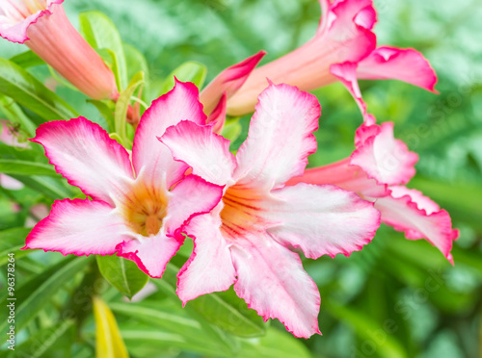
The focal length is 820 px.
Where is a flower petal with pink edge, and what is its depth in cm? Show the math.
Pixel: (320, 219)
Endpoints: (262, 211), (377, 227)
Size in pixels = sqrt((377 - 262)^2 + (227 - 211)^2) = 116 px
Actual size ≈ 3.0 cm
Depth = focal length * actual size / size in pixels = 820 * 3.0 / 116 = 21.2 cm
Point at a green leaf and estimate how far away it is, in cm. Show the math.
Pixel: (218, 308)
Endpoints: (152, 279), (265, 332)
Size in pixels = sqrt((265 - 152)^2 + (332 - 279)^2) = 125 px
Actual size ≈ 4.0 cm
Depth = focal length * actual size / size in pixels = 820 * 4.0 / 125 = 26.2 cm
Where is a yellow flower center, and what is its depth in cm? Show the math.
Pixel: (145, 209)
Endpoints: (145, 185), (146, 236)
Size in pixels = sqrt((146 - 145)^2 + (236 - 185)^2) = 51 px
Actual size ≈ 1.4 cm
Depth = focal length * actual size / size in pixels = 820 * 1.4 / 51 = 22.5 cm
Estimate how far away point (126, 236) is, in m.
0.204
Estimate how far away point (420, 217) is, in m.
0.245
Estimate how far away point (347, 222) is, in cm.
21.5
